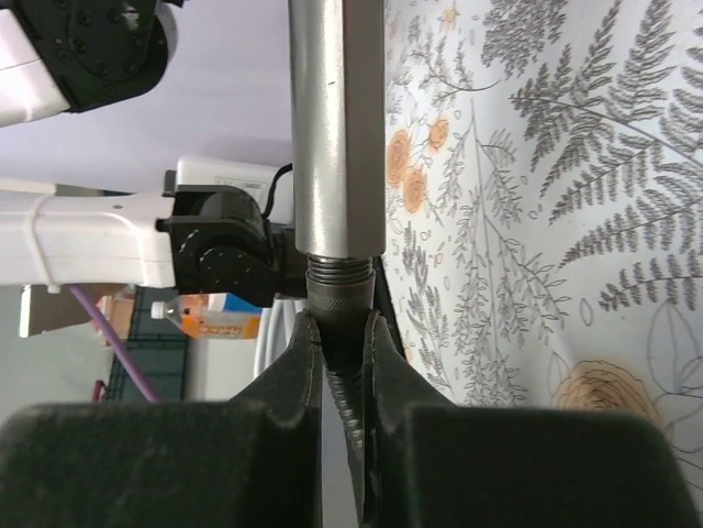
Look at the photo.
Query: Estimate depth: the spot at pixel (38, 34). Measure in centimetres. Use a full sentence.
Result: The depth of the spot at pixel (38, 34) is 21.5cm.
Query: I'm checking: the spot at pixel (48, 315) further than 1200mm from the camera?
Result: no
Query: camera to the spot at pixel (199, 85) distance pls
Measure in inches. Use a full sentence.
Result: Seen from the camera, the spot at pixel (199, 85) lies at a depth of 21.9in.
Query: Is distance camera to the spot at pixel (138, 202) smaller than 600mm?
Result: yes
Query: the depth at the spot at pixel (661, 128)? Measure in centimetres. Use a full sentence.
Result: From where the picture was taken, the spot at pixel (661, 128) is about 12.7cm away.
